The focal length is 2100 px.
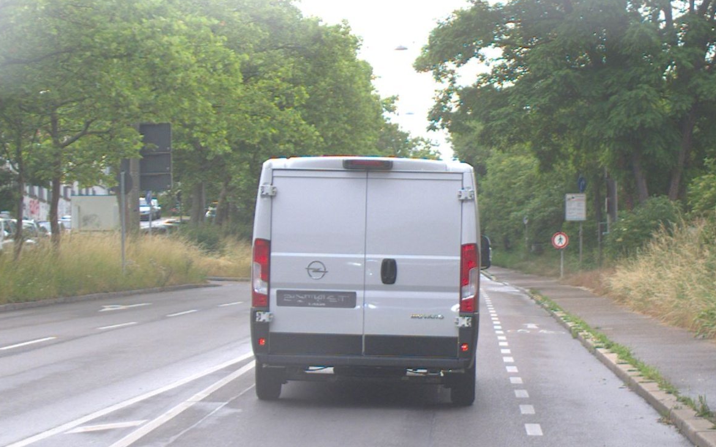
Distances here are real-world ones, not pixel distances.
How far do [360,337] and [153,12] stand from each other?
84.3 feet

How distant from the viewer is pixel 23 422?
52.8ft

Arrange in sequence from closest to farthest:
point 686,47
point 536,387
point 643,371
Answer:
point 536,387 < point 643,371 < point 686,47

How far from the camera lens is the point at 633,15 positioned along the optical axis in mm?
58578

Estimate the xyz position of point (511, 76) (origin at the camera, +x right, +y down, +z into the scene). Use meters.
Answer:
(4.51, -4.29, 61.82)

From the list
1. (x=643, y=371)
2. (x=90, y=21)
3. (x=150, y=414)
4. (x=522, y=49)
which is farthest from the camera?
(x=522, y=49)

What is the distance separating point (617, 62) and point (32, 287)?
22985 millimetres

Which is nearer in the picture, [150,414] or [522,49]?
[150,414]

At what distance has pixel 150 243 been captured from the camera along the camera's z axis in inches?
2350

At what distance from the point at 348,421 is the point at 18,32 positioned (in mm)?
27749

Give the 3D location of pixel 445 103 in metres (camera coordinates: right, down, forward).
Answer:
(2.55, -3.52, 61.87)

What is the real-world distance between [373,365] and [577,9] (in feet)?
143

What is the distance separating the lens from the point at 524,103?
2381 inches

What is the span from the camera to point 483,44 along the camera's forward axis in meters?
59.9

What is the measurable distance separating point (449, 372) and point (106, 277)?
3224 cm

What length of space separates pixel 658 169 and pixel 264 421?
42984mm

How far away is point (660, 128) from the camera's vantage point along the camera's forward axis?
57.5m

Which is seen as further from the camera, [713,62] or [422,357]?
[713,62]

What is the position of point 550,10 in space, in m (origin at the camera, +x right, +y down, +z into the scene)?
(5.49, -6.07, 60.33)

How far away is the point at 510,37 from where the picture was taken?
59918 mm

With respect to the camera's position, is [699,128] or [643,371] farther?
[699,128]

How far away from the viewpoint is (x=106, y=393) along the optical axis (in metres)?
18.8

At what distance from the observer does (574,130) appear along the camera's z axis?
214 feet
